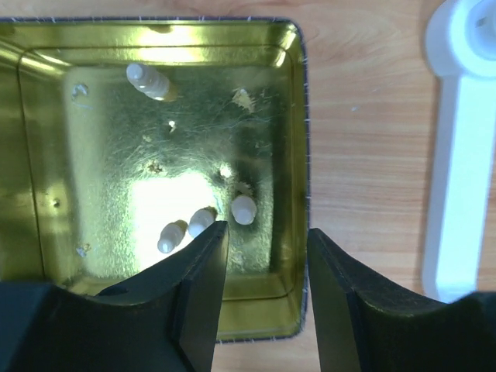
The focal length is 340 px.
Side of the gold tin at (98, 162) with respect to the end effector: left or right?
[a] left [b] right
a
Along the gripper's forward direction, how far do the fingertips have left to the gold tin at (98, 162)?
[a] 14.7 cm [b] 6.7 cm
b
